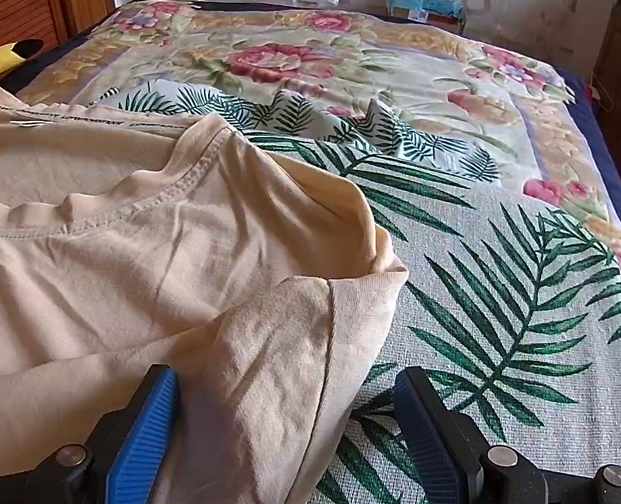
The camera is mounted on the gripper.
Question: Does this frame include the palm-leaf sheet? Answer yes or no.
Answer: yes

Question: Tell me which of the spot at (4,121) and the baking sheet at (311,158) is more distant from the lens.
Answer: baking sheet not found

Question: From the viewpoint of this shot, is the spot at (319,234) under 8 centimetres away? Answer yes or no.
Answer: no

